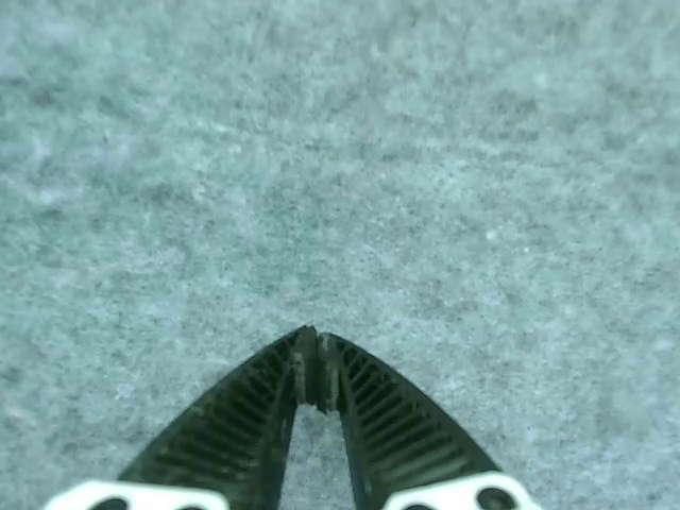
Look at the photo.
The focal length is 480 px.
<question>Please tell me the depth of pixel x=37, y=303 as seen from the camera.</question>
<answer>Estimated at 0.135 m.</answer>
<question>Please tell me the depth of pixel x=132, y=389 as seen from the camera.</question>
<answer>Estimated at 0.139 m.</answer>
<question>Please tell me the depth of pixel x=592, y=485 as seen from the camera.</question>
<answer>Estimated at 0.143 m.</answer>
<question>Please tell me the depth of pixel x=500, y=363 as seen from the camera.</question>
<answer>Estimated at 0.137 m.</answer>
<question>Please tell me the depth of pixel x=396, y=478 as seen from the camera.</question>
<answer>Estimated at 0.081 m.</answer>
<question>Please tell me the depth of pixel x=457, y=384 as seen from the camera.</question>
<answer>Estimated at 0.138 m.</answer>
